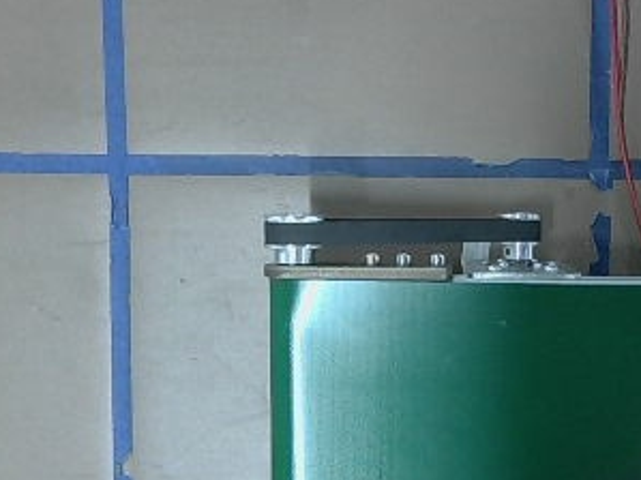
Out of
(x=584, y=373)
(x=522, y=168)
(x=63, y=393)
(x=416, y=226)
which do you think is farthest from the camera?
(x=63, y=393)

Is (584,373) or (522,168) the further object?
(522,168)

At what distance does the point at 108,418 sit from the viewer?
1.705 feet

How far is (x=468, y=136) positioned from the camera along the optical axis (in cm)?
48.5

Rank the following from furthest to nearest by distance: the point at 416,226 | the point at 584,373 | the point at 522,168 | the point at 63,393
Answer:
the point at 63,393 → the point at 522,168 → the point at 416,226 → the point at 584,373

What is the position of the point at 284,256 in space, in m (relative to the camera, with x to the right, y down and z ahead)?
(-0.015, 0.007, 0.433)

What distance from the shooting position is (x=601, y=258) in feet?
1.574

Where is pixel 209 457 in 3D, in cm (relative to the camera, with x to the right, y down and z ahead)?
(-5.6, 11.1, 51.4)

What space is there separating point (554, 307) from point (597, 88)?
0.412 ft

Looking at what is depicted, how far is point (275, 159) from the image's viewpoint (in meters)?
0.499

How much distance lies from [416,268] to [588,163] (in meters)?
0.118

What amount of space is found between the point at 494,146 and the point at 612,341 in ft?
0.401

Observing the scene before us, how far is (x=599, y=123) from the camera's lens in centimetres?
47.6

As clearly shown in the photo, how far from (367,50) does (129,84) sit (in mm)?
119

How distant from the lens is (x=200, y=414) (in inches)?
20.21

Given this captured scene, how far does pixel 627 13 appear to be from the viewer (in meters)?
0.470

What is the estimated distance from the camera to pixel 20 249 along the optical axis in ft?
1.704

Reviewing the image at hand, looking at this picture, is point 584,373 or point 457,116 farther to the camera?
point 457,116

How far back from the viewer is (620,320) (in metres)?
0.408

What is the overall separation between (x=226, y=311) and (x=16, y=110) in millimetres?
144

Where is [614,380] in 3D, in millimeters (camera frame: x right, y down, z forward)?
(124, 59, 410)

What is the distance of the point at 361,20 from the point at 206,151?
100 millimetres
